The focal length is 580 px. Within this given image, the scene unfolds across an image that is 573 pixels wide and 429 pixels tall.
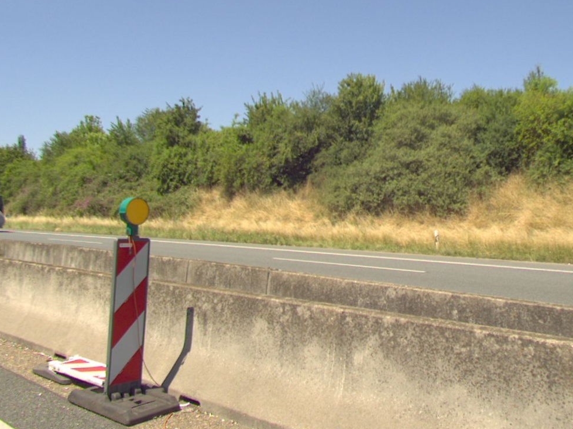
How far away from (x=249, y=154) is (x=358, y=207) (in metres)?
13.6

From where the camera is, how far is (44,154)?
236 ft

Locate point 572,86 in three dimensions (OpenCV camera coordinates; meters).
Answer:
(14.58, -6.34, 28.37)

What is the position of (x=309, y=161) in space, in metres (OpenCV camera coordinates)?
(1.62, -3.54, 39.76)

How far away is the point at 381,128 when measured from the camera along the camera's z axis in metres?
35.0

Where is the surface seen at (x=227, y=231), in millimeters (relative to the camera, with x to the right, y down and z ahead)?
(-3212, 907, 33363)

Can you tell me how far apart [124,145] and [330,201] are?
114 ft

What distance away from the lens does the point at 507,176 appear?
28407 mm

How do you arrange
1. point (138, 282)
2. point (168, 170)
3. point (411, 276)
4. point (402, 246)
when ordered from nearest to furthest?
1. point (138, 282)
2. point (411, 276)
3. point (402, 246)
4. point (168, 170)

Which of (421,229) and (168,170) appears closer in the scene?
(421,229)

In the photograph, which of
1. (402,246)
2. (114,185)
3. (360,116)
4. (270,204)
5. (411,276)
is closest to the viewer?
(411,276)

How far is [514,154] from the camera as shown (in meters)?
28.1

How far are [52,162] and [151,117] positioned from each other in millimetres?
15235

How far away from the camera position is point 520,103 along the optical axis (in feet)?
97.6

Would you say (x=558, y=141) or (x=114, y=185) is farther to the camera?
(x=114, y=185)

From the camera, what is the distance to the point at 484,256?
70.4 feet

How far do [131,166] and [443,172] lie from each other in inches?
1304

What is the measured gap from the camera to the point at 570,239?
1951cm

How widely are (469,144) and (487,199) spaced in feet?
10.8

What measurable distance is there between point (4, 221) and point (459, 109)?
30.5 meters

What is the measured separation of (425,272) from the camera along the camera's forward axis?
51.8 feet

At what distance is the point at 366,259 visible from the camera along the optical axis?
20900 millimetres

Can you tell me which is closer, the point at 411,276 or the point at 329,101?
the point at 411,276
